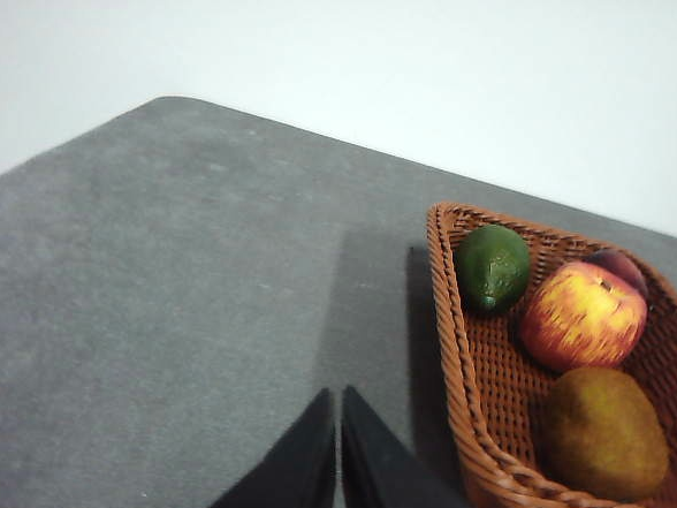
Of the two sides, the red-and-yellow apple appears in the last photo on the right.
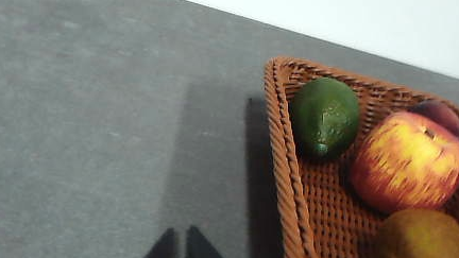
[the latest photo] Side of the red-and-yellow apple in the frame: right.
